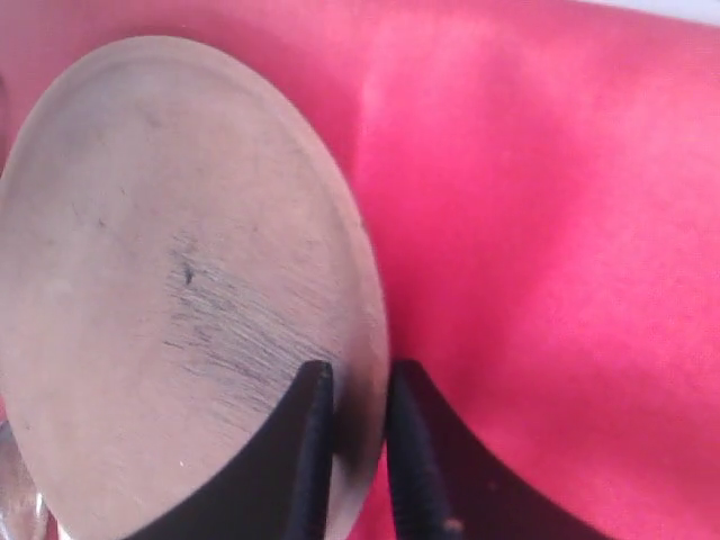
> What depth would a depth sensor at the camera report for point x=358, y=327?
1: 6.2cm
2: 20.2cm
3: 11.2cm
3
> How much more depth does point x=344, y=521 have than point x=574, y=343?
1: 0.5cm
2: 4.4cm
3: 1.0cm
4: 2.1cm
4
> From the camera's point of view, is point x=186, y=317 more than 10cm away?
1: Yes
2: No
1
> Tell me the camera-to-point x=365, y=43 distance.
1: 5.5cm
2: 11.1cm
2
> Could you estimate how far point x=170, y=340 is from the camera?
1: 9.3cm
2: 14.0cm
2
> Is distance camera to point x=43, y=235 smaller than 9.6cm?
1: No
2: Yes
1
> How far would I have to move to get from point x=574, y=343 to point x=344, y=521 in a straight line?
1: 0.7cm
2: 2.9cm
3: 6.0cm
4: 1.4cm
3
